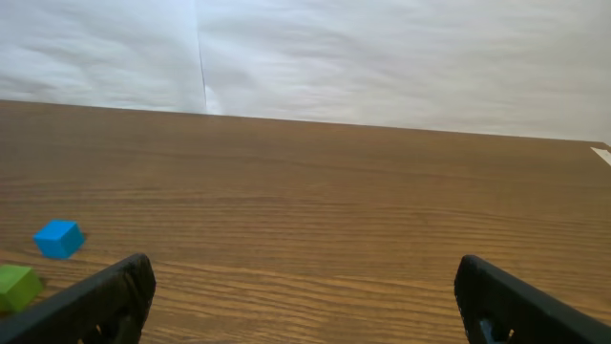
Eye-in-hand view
From the wrist camera's view, if the gripper slides right, is it moving toward or away from the blue cube at (57, 238)?
Answer:
away from
If this photo were printed as a transparency, would the blue cube at (57, 238) appear on the right or left when viewed face-down?
Answer:
right
